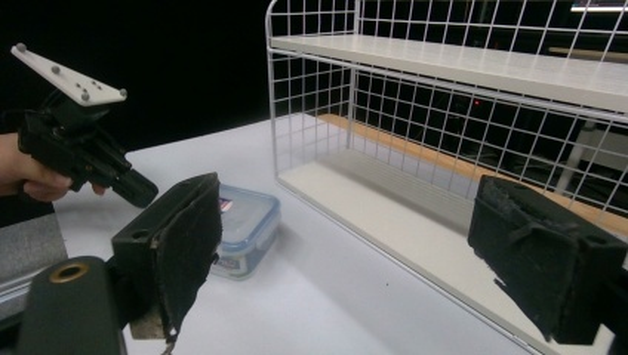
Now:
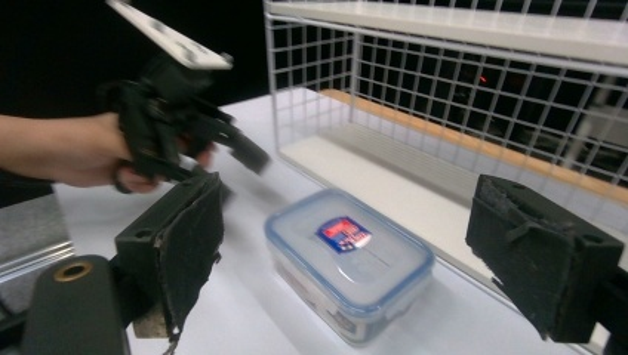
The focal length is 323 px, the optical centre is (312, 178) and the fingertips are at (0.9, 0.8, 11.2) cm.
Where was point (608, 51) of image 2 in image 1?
[585, 95]
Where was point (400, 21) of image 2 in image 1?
[393, 60]
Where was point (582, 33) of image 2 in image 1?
[562, 77]
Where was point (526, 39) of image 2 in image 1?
[511, 80]
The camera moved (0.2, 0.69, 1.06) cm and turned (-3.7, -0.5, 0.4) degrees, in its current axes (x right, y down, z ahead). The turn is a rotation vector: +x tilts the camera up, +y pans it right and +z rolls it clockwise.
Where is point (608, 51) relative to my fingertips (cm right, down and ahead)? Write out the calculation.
Same point in image 1: (585, 95)
Lens distortion: small
Corrected for the turn = (585, 95) rotated by (3.7, 0.5, -0.4) degrees = (595, 70)
Disparity in y = 70 - 51 = 19 px
Pixels from centre = 70 - 178 = -108 px
Depth = (focal length * move down - pixels from centre * move ahead) / disparity = (323 * 0.69 - (-108) * 1.06) / 19 = (222.87 - (-114.48)) / 19 = 337.35 / 19 = 17.8 cm
Right of the camera ≈ 16.4 cm
Down from the camera ≈ -7.1 cm
Offset = (right, down, depth) - fingertips = (16.4, -7.1, 17.8) - (0.9, 0.8, 11.2) = (15.5, -7.9, 6.6) cm
Between the fingers? no
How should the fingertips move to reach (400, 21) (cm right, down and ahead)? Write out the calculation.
Same point in image 1: (393, 60)
Lens distortion: small
Corrected for the turn = (393, 60) rotated by (3.7, 0.5, -0.4) degrees = (397, 35)
Disparity in y = 35 - 21 = 14 px
Pixels from centre = 35 - 178 = -143 px
Depth = (focal length * move down - pixels from centre * move ahead) / disparity = (323 * 0.69 - (-143) * 1.06) / 14 = (222.87 - (-151.58)) / 14 = 374.45 / 14 = 26.7 cm
Right of the camera ≈ 7.4 cm
Down from the camera ≈ -13.2 cm
Offset = (right, down, depth) - fingertips = (7.4, -13.2, 26.7) - (0.9, 0.8, 11.2) = (6.5, -14.0, 15.5) cm
Between the fingers? no
